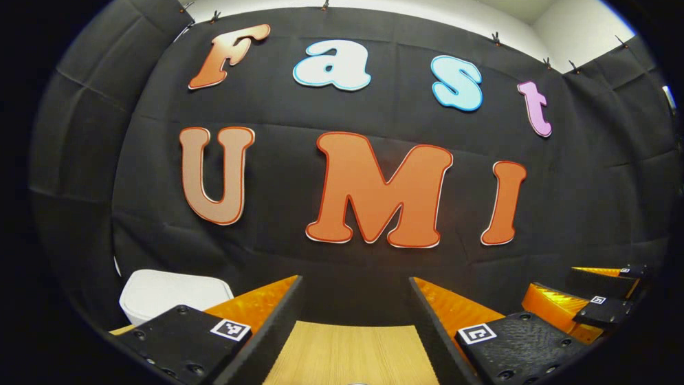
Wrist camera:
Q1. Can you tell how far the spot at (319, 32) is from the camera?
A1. 66.9 cm.

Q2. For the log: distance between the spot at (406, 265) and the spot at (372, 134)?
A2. 47.0 cm.

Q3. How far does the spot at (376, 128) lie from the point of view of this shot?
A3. 62.5 cm.

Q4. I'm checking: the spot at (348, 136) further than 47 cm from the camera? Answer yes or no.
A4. Yes.

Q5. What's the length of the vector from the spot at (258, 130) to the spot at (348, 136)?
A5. 29.2 cm.

